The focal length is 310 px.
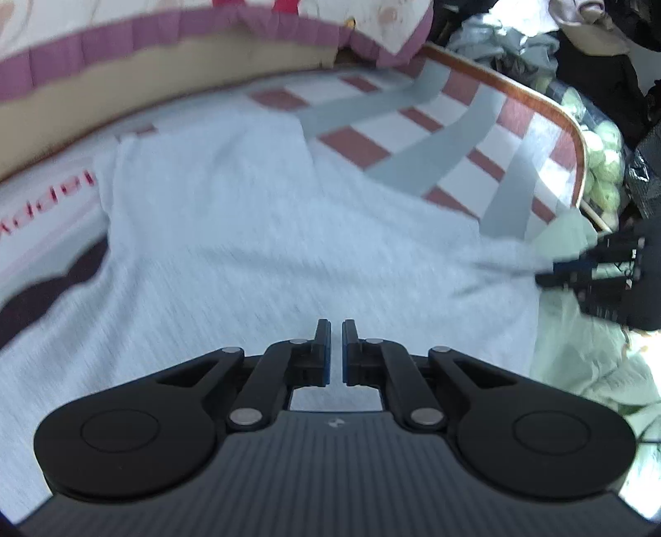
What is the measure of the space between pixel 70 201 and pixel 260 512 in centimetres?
28.6

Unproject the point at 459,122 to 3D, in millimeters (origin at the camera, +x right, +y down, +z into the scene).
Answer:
(251, -281, 535)

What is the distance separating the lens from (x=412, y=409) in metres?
0.061

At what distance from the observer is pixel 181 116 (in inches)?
11.95

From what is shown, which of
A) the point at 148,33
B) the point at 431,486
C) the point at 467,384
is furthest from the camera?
the point at 148,33

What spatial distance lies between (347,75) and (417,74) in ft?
0.642

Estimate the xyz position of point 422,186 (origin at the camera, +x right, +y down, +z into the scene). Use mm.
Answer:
(104, -91, 347)

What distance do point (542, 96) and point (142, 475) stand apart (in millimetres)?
718

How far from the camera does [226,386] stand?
7.7 centimetres

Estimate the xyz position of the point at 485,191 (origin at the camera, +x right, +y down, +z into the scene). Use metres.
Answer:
(0.217, -0.103, 0.395)

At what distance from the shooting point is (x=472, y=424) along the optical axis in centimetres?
5.5

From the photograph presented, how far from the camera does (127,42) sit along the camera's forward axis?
21.6cm

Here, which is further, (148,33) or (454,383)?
(148,33)

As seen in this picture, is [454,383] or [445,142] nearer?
[454,383]

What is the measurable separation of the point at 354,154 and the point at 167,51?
0.276 m

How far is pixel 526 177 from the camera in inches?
19.02

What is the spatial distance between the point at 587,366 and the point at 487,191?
27.7 centimetres

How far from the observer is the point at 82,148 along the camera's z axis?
23.3 centimetres

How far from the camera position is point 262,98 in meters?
0.375

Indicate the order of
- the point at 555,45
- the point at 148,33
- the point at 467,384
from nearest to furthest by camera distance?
1. the point at 467,384
2. the point at 148,33
3. the point at 555,45

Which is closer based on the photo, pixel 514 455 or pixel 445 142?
pixel 514 455

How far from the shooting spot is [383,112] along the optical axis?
44.8cm

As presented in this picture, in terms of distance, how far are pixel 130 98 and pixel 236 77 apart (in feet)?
0.565
